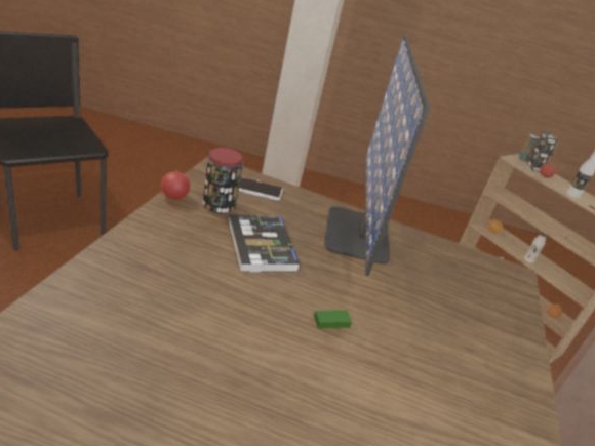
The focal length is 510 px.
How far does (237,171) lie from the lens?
124.2cm

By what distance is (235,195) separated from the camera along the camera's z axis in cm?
128.4

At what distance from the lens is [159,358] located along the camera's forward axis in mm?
882

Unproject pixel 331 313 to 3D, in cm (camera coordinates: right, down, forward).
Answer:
(7.1, 18.5, 103.8)

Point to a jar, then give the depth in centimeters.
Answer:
(223,180), 123.9 centimeters

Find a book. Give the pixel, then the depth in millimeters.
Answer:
(262,244), 1186 millimeters

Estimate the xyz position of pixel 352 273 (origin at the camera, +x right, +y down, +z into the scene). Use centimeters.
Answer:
(13.1, 11.9, 119.9)

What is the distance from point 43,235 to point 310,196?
165.1 centimetres

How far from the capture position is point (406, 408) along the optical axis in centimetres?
89.1

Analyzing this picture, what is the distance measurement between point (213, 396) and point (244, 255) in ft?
1.205

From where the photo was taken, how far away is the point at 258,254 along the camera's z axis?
3.773 feet

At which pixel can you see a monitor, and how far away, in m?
(383, 166), 1.157 m

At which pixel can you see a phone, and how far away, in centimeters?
(260, 189), 142.6 centimeters

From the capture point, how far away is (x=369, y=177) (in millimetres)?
1340

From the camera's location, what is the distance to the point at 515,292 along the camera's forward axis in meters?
1.272

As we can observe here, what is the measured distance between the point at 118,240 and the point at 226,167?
29.2 centimetres

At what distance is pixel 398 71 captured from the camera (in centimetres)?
128.5

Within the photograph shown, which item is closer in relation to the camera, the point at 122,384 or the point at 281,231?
the point at 122,384

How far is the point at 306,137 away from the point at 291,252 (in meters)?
1.812

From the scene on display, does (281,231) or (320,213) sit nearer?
(281,231)
